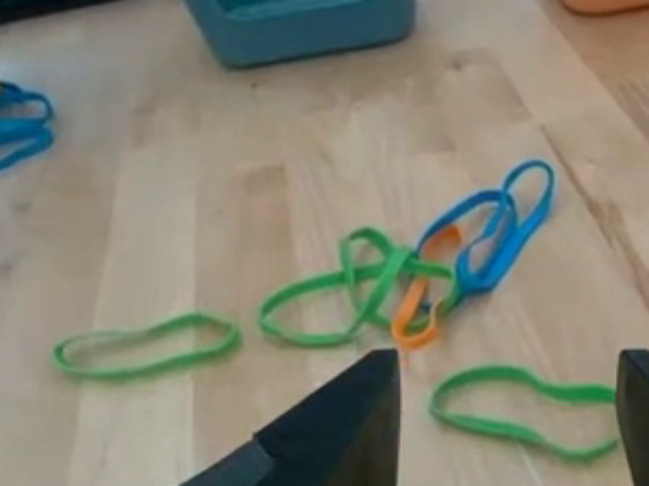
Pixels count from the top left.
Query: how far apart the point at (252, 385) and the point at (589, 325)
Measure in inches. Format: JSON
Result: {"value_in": 5.4}
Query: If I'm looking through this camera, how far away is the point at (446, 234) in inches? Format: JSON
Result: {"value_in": 12.8}
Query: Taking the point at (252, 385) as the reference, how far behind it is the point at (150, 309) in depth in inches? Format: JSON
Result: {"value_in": 1.8}
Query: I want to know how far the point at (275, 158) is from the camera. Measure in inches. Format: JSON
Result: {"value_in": 15.8}
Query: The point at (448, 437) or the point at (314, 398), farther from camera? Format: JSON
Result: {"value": "point at (448, 437)"}
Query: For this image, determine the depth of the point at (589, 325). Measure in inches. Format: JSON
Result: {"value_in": 10.6}
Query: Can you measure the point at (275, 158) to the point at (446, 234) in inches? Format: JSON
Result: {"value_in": 4.8}
